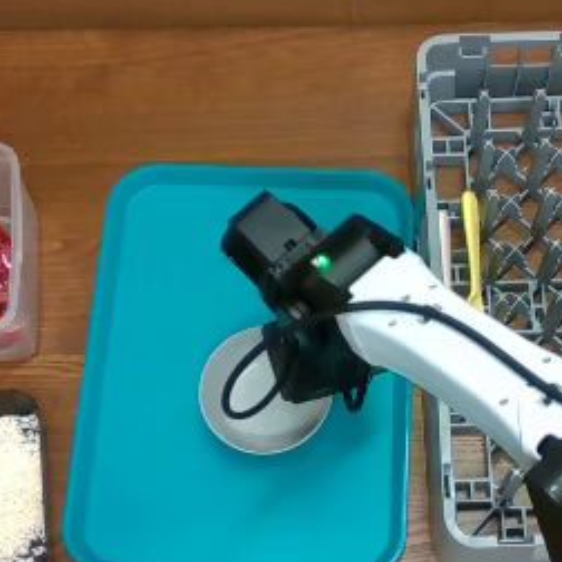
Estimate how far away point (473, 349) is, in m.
0.569
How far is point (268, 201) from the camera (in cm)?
71.4
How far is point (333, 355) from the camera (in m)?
0.740
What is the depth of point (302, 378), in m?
0.811
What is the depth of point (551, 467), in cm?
50.8
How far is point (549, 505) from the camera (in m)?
0.506
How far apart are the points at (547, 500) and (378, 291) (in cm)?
18.0
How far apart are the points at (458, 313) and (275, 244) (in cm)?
17.3
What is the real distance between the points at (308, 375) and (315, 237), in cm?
14.1
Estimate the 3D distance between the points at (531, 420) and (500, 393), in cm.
2.6
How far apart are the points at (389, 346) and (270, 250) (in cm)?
14.3
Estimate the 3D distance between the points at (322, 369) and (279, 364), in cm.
4.6
